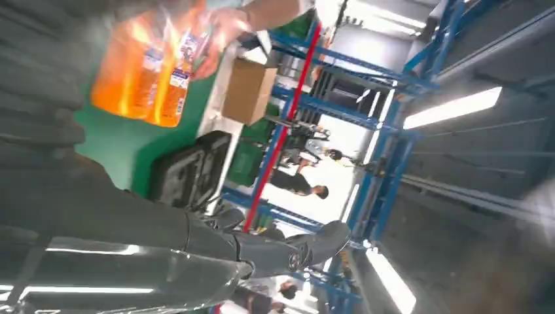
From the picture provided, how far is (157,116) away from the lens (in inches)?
19.29

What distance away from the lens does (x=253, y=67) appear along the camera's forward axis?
994mm

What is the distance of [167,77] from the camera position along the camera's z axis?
0.47 meters

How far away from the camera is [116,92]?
0.41 m

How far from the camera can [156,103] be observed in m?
0.48
